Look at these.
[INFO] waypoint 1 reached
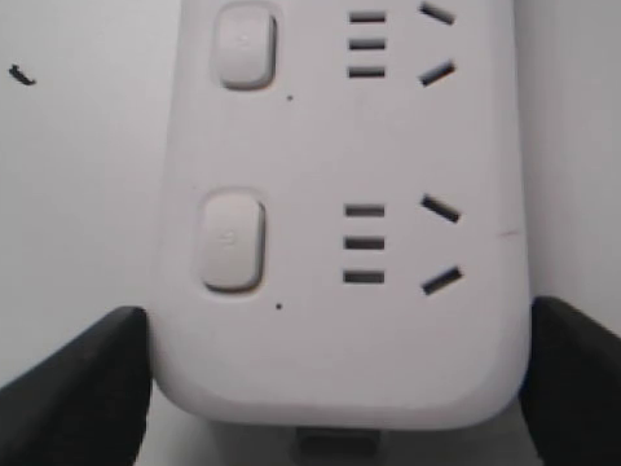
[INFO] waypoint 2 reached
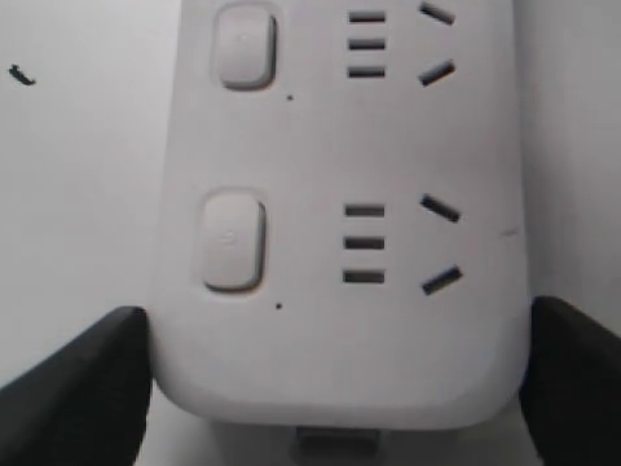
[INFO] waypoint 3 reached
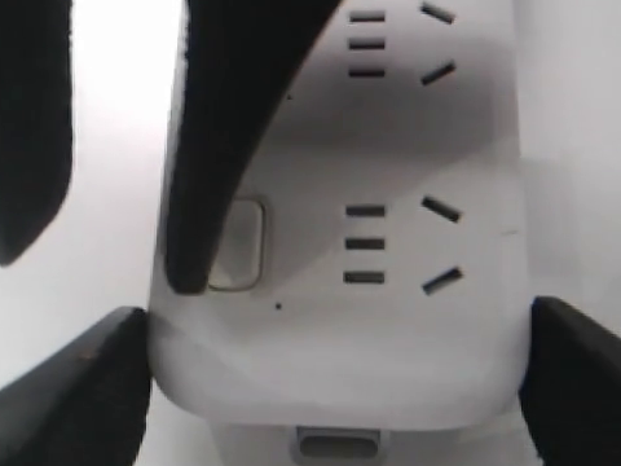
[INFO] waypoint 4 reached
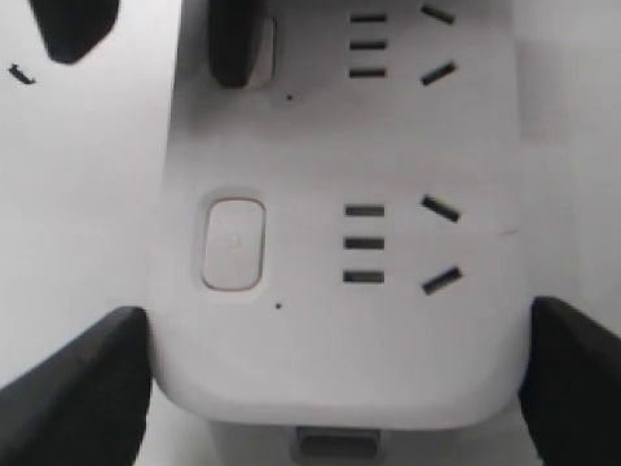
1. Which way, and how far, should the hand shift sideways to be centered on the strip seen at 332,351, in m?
0.001 m left
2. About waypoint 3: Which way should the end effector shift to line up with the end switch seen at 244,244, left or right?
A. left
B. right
A.
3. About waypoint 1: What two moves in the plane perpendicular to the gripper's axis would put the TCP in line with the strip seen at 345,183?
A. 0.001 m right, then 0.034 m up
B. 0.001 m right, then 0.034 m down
A.
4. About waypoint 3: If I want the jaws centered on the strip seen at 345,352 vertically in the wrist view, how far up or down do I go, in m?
0.010 m up
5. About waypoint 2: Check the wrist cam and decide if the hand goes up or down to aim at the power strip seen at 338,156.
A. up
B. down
A.
